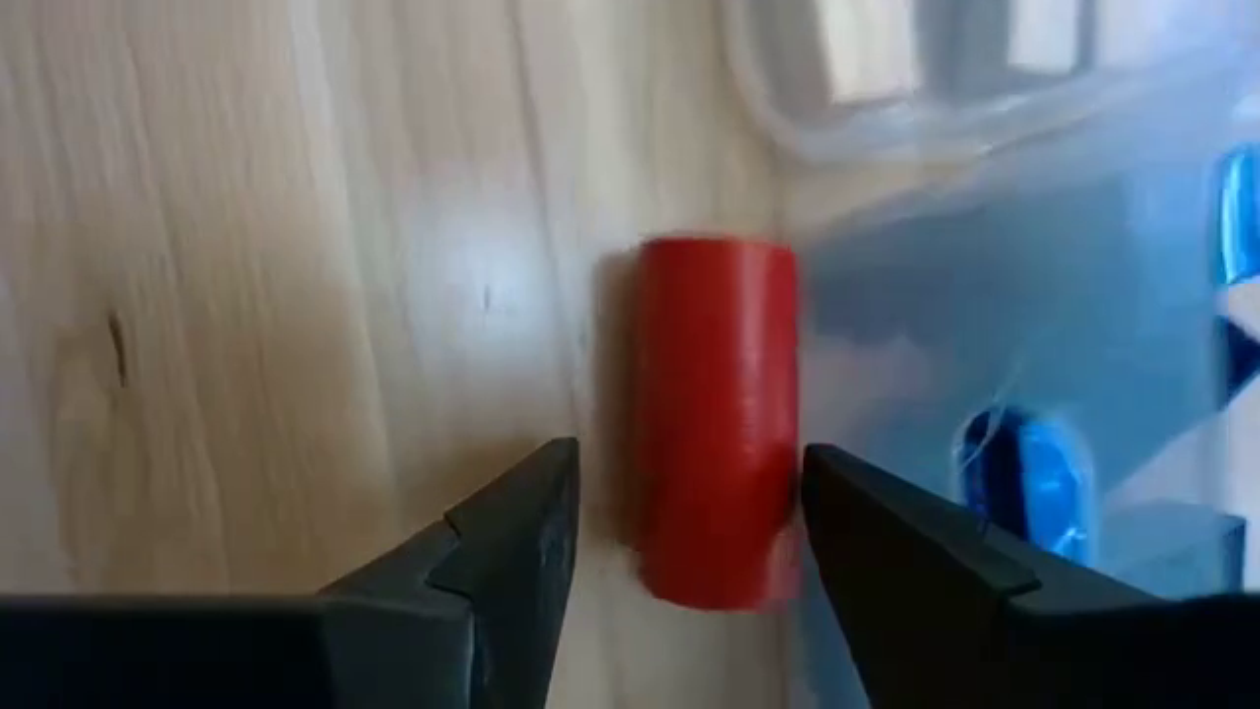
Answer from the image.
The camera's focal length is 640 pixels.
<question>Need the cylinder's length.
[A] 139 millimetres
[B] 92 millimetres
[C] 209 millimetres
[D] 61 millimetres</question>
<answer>[D]</answer>
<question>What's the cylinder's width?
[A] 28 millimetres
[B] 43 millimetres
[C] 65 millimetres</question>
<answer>[A]</answer>
